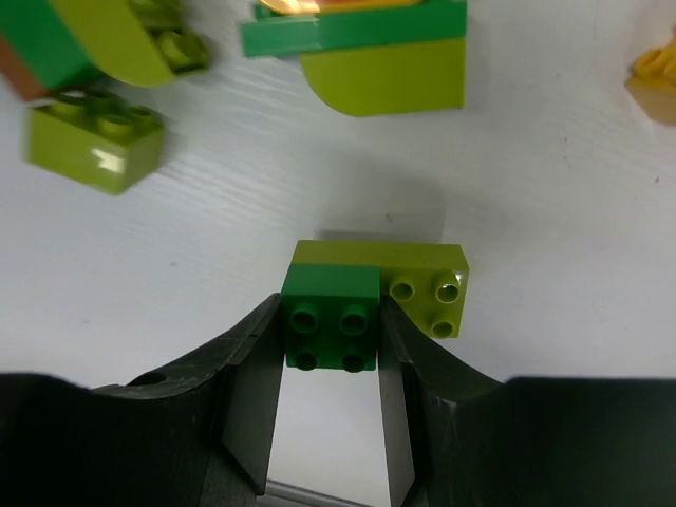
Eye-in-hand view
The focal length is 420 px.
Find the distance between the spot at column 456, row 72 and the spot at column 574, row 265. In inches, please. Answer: ~4.3in
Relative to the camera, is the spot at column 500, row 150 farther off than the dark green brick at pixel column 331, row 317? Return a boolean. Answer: True
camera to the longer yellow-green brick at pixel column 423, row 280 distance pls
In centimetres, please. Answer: The camera is 15.0cm from the longer yellow-green brick at pixel column 423, row 280.
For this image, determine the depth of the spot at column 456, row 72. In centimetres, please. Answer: 11.9cm.
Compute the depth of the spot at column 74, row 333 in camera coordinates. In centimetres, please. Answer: About 21.1cm.
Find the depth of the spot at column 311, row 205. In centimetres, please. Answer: 17.3cm.
